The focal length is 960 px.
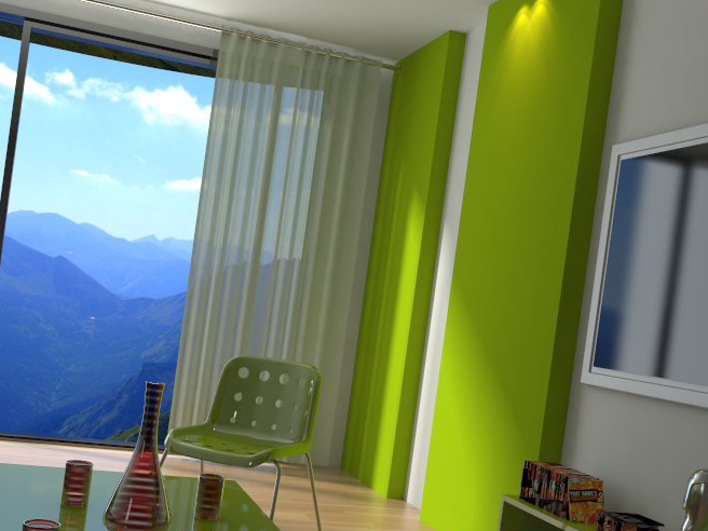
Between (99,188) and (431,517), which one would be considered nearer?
(431,517)

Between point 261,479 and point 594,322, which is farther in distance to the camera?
point 261,479

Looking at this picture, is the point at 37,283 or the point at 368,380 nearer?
the point at 368,380

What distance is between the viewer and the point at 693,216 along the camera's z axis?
320cm

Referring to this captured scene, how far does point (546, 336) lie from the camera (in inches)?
152

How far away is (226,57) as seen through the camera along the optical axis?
5824mm

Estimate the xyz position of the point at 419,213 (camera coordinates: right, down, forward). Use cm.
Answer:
(37, -29, 545)

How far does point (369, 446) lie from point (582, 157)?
8.19ft

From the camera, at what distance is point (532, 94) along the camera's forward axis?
170 inches

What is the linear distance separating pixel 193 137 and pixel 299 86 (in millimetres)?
6258

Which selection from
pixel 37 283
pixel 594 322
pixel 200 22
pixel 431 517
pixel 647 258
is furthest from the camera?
pixel 37 283

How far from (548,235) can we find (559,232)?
0.09 meters

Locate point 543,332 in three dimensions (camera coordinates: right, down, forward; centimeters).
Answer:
(77, 28, 389)

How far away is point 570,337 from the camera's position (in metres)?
3.82

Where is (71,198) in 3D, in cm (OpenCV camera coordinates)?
(-340, -81, 1161)

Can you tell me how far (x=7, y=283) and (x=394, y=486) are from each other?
7.53 meters

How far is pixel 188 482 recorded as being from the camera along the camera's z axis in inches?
126

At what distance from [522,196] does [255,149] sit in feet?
7.00

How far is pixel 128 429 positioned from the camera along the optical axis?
38.4 ft

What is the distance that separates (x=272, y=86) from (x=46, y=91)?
654 centimetres

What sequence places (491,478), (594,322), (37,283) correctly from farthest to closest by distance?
(37,283), (491,478), (594,322)

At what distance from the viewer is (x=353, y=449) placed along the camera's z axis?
5.93 metres

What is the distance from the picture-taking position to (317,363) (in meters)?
5.93
